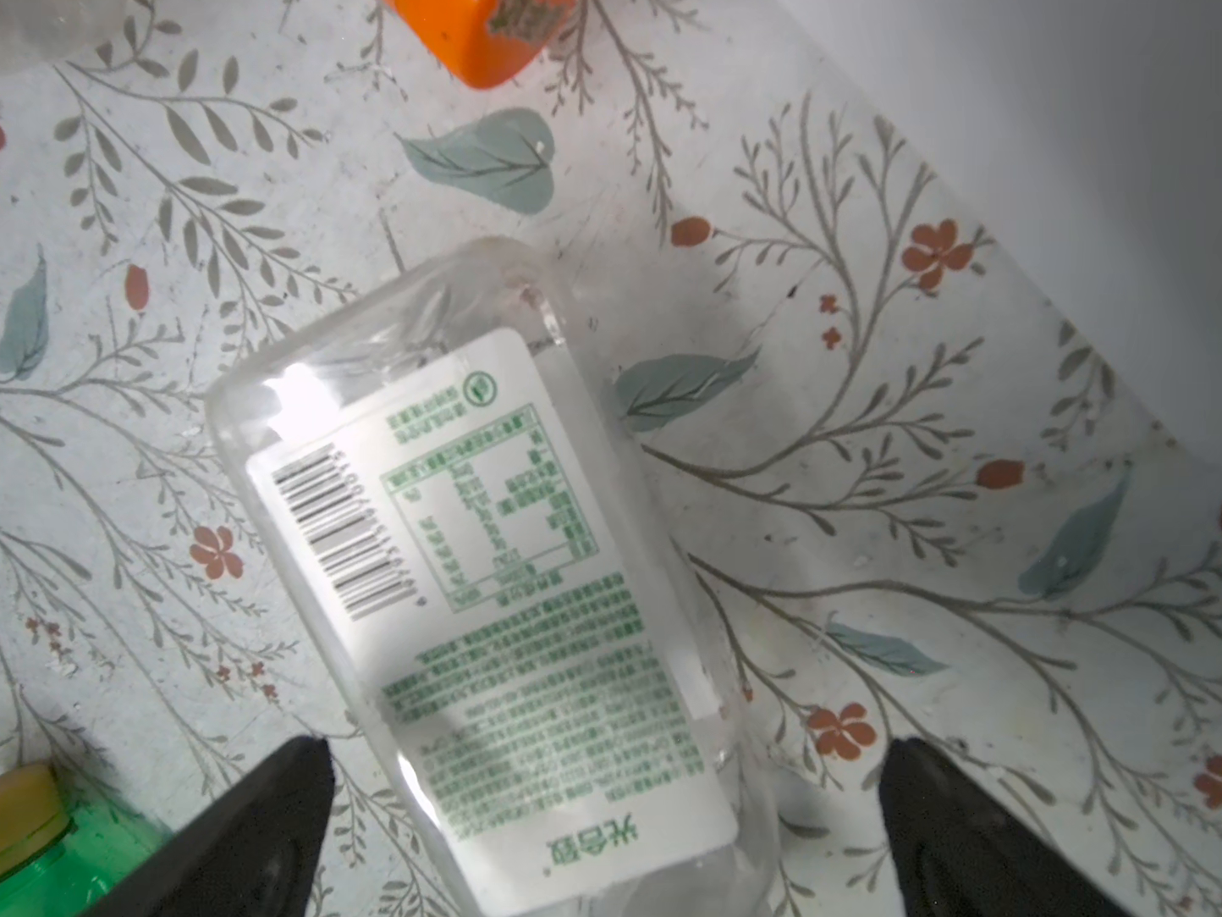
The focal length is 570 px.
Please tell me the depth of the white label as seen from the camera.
9.9 centimetres.
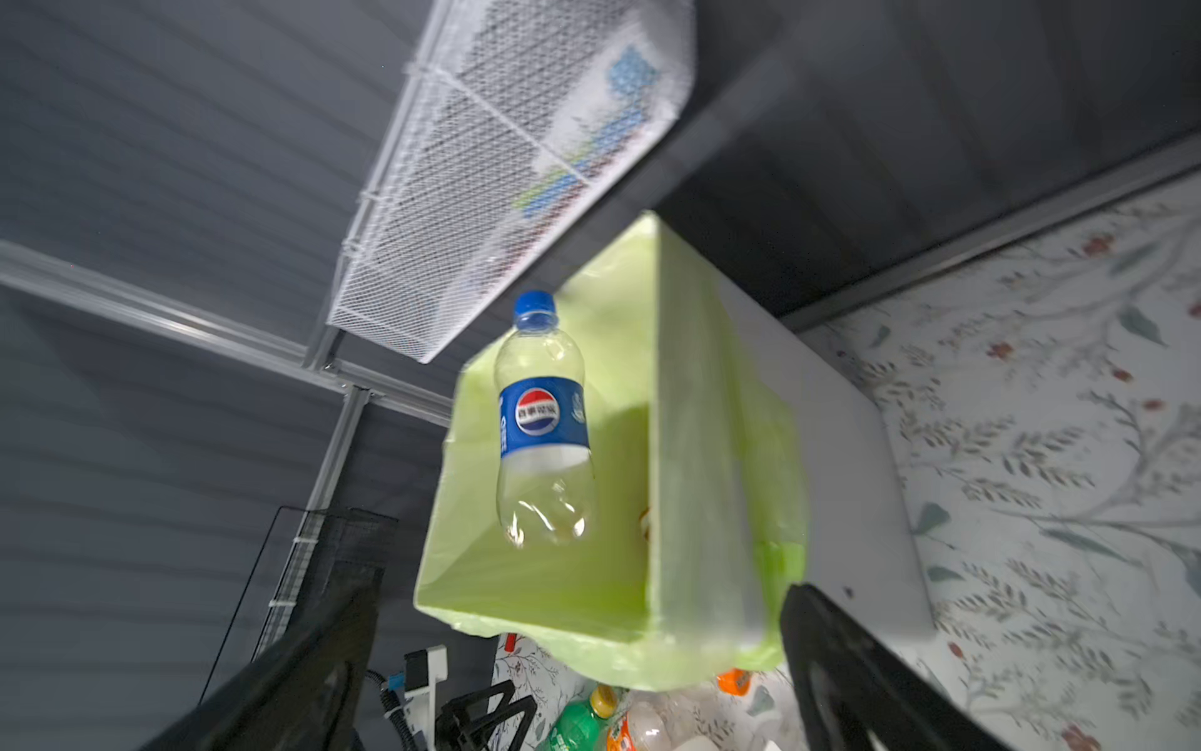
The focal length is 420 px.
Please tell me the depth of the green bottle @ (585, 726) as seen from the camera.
51.5 centimetres.
